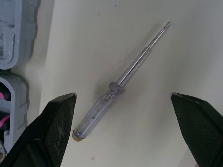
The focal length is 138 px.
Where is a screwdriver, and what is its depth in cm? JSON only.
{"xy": [118, 85], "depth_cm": 12.2}
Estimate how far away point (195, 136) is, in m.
0.074
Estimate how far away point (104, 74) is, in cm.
12.2
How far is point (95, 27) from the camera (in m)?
0.113
